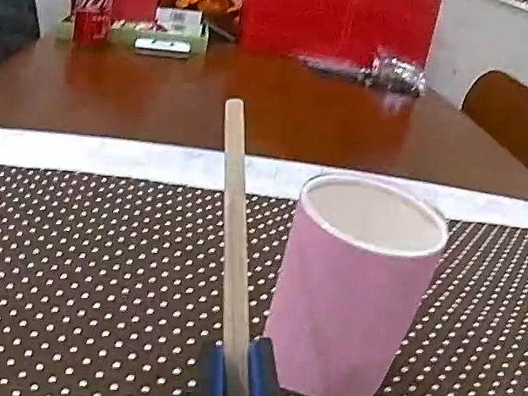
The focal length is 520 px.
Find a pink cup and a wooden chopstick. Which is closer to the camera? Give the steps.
Pink cup: pixel (354, 303), depth ≈ 24.1 cm
Wooden chopstick: pixel (236, 222), depth ≈ 15.3 cm
Compare the depths: 15.3 < 24.1
Closer: wooden chopstick
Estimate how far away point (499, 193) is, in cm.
59.8
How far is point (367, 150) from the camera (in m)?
0.632
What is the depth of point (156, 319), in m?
0.317
